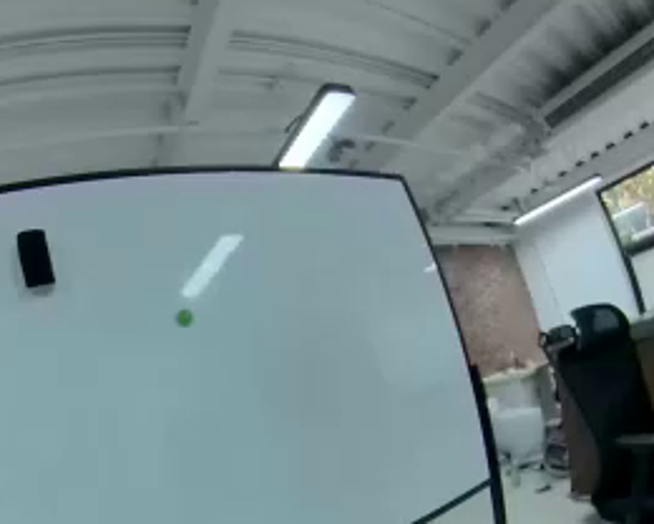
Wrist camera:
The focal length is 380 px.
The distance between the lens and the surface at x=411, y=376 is 3.2 feet.
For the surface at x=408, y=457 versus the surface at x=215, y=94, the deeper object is the surface at x=215, y=94.
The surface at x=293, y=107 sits 8.8 feet from the camera.
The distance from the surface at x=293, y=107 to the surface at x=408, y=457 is 7.8 feet.
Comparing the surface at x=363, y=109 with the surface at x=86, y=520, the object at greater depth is the surface at x=363, y=109.
